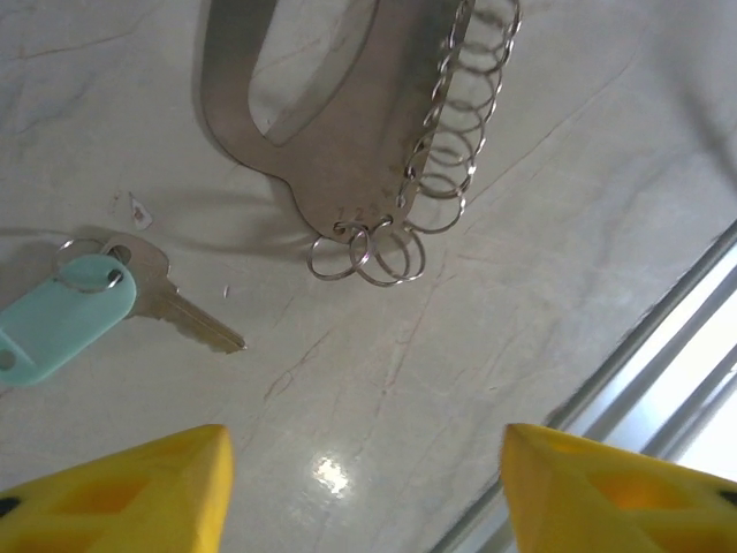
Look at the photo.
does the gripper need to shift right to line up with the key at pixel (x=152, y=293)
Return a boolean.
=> false
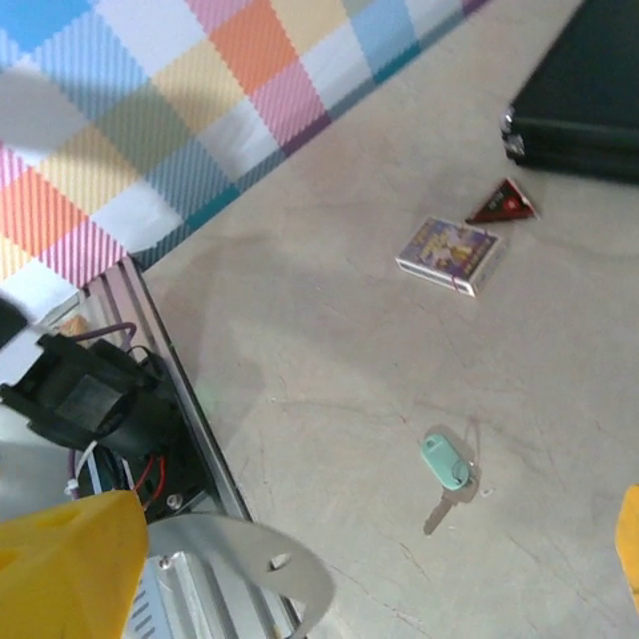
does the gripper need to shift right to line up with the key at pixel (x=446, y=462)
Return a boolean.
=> true
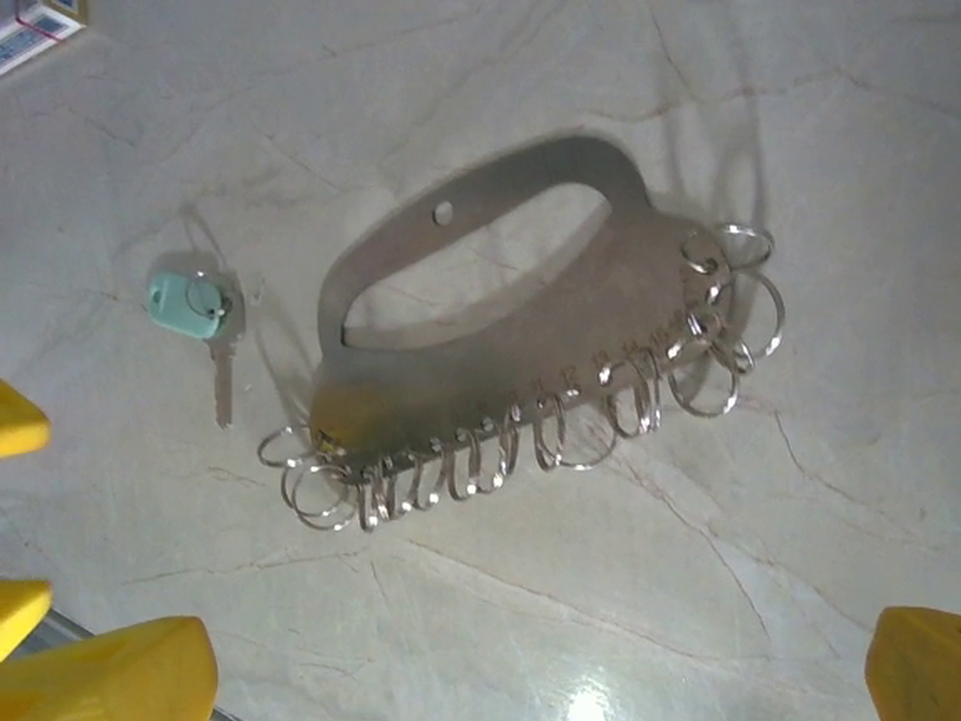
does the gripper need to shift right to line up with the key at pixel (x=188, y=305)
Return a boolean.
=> false
